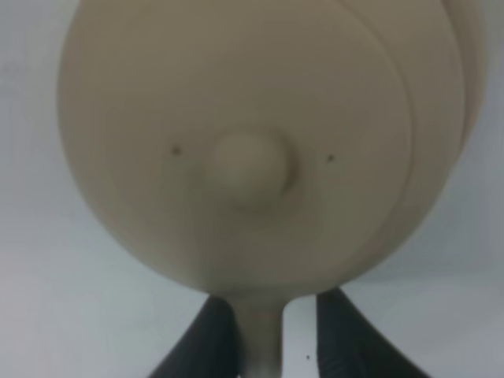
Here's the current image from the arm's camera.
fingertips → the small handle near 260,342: 0.5 inches
